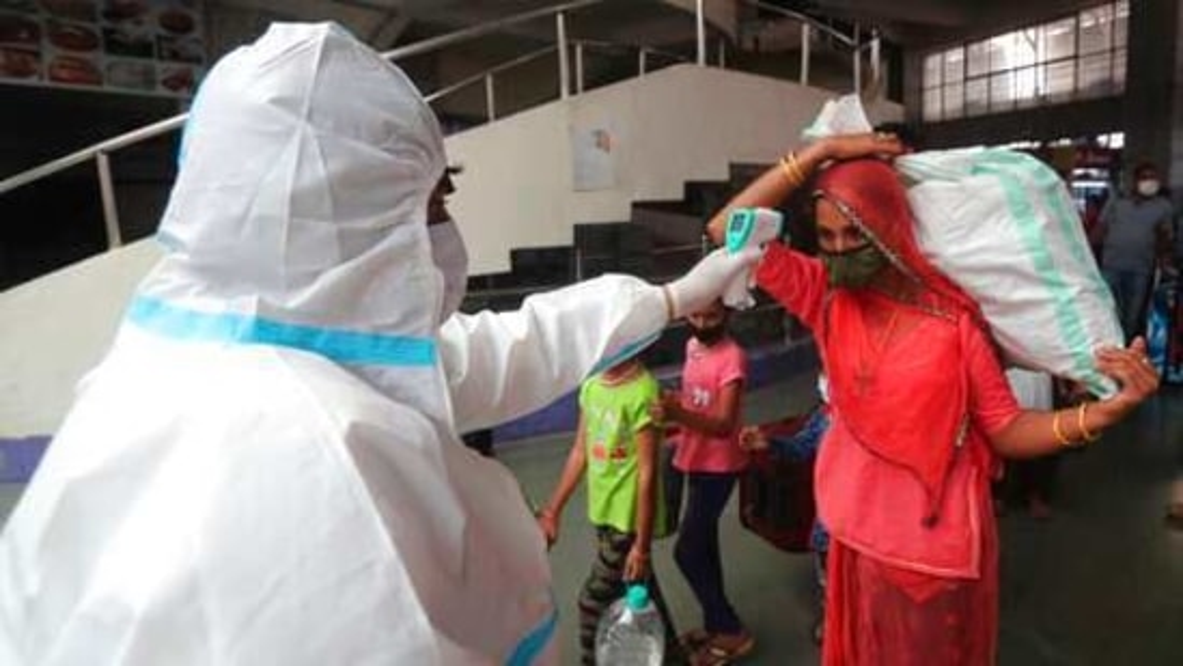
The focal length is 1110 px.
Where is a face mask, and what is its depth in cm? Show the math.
Location: (449, 264)
Edges: (444, 223), (453, 313)
Size in pixels = sqrt((453 - 444)^2 + (313 - 223)^2) = 90 px
Actual size: about 11.0 cm
Depth = focal length * actual size / size in pixels = 1110 * 11.0 / 90 = 135.7 cm
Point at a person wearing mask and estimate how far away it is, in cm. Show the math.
Location: (908, 417)
Edges: (847, 136), (959, 662)
Size in pixels = sqrt((959 - 847)^2 + (662 - 136)^2) = 538 px
Actual size: about 88.8 cm
Depth = focal length * actual size / size in pixels = 1110 * 88.8 / 538 = 183.2 cm
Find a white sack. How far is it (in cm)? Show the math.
Location: (1016, 255)
Edges: (938, 151), (1115, 389)
Size in pixels = sqrt((1115 - 938)^2 + (389 - 151)^2) = 297 px
Actual size: about 47.0 cm
Depth = focal length * actual size / size in pixels = 1110 * 47.0 / 297 = 175.7 cm
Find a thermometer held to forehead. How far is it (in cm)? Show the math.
Location: (748, 240)
Edges: (733, 307), (757, 210)
Size in pixels = sqrt((757 - 733)^2 + (307 - 210)^2) = 100 px
Actual size: about 15.9 cm
Depth = focal length * actual size / size in pixels = 1110 * 15.9 / 100 = 176.5 cm
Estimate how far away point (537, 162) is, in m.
3.940
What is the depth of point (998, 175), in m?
1.780
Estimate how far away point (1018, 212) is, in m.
1.749
